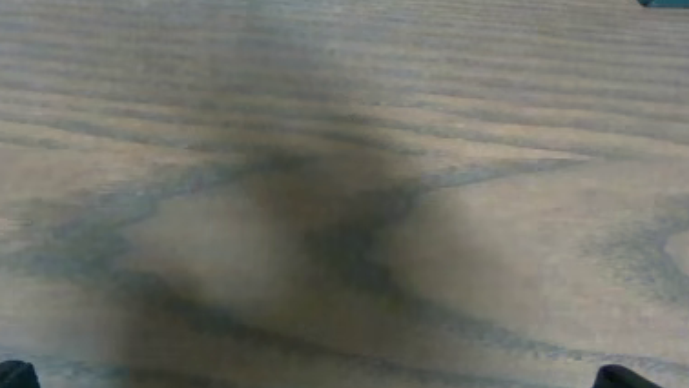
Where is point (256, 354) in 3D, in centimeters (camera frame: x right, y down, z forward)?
(-2.9, 5.2, 19.1)

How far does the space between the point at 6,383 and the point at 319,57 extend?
0.569ft

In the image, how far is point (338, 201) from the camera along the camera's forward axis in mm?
212

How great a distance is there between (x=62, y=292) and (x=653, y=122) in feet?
0.753

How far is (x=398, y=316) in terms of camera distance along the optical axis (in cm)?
20.1

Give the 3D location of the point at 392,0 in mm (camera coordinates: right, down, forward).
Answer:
(20, -80, 246)

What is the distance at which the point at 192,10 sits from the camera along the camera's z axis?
0.232m

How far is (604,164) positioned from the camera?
232 mm

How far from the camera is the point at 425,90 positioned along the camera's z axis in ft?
0.765

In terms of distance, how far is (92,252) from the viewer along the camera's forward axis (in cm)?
19.5

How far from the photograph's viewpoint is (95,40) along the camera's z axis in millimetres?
222

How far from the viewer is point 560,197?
0.225 metres

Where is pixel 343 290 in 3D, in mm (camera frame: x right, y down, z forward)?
(-1, 33, 202)

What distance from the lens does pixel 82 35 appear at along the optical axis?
222 mm

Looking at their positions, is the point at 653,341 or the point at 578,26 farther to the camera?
the point at 578,26

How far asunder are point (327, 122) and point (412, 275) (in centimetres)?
6.5

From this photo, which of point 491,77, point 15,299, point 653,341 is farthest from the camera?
point 491,77

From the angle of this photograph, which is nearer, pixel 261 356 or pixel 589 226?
pixel 261 356

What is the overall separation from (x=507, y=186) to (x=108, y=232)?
14.4cm

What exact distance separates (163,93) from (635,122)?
18.5 centimetres

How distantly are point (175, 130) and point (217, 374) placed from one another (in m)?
0.088

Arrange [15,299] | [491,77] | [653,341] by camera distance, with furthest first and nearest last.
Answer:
[491,77] → [653,341] → [15,299]
